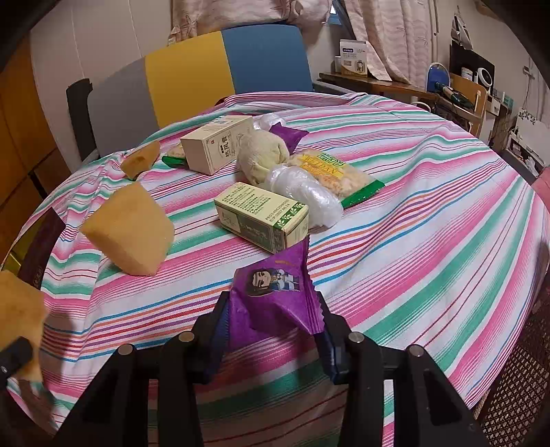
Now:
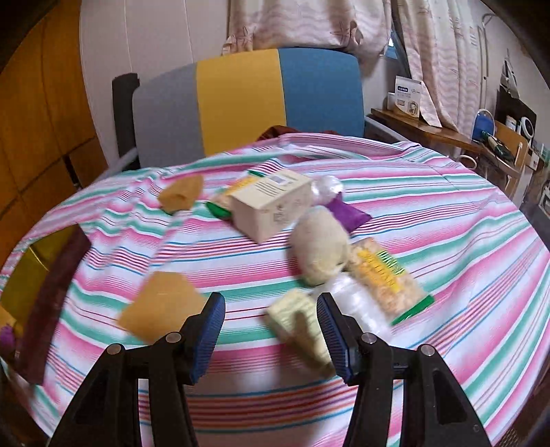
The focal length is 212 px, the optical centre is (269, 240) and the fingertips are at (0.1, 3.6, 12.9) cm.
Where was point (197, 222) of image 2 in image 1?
[156, 174]
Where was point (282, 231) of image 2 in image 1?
[230, 163]
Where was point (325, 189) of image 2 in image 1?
[265, 125]
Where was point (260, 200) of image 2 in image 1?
[205, 134]
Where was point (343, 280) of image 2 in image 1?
[282, 167]
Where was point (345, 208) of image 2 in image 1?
[284, 130]
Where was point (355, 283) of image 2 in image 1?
[294, 168]
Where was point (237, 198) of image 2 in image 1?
[186, 138]
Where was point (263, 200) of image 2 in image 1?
[208, 134]
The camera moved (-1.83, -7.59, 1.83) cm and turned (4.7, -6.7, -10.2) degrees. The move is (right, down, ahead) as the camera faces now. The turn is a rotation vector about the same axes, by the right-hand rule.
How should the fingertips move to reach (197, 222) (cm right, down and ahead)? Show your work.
In image 1: (156, 174)
Lens distortion: too large to triangulate
Depth ≈ 27.5 cm
Right of the camera ≈ -9.8 cm
Down from the camera ≈ -2.4 cm
From the fingertips = (right, down, depth) − fingertips = (-9.8, -2.4, 27.5) − (0.1, 3.6, 12.9) = (-9.9, -6.0, 14.6) cm
Would the fingertips close on that exact spot? no
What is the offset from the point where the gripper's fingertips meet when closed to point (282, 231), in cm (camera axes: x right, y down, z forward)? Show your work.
In image 1: (230, 163)
Lens distortion: too large to triangulate
Depth ≈ 26.2 cm
Right of the camera ≈ 1.5 cm
Down from the camera ≈ -1.0 cm
From the fingertips = (right, down, depth) − fingertips = (1.5, -1.0, 26.2) − (0.1, 3.6, 12.9) = (1.4, -4.6, 13.3) cm
Would the fingertips close on that exact spot? no
